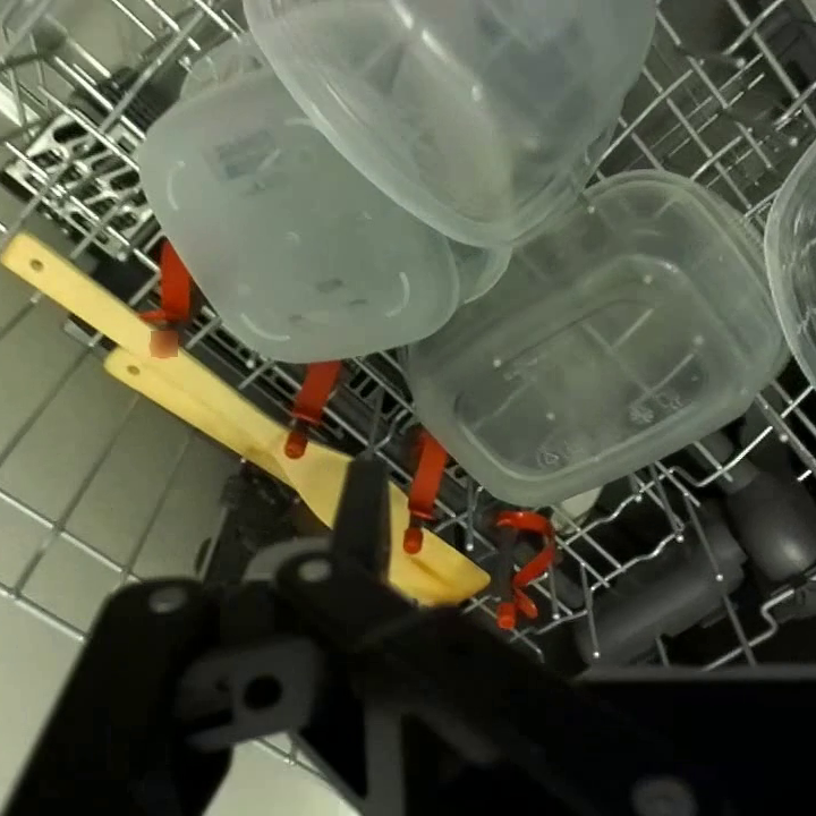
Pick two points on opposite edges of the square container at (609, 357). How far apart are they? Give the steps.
True size ~ 20.2 cm
Edge pixels: (469, 473), (752, 225)
Apparent size = sqrt((752 - 469)**2 + (473 - 225)**2) = 376 px
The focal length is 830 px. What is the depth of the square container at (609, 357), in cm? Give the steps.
Distance from the camera = focal length * true size / apparent size = 830 * 20.2 / 376 = 44.6 cm
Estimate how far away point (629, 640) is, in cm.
58.7
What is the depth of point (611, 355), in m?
0.419
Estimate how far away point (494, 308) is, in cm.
42.1
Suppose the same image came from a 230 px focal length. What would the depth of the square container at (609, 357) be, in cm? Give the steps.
Distance from the camera = focal length * true size / apparent size = 230 * 20.2 / 376 = 12.4 cm
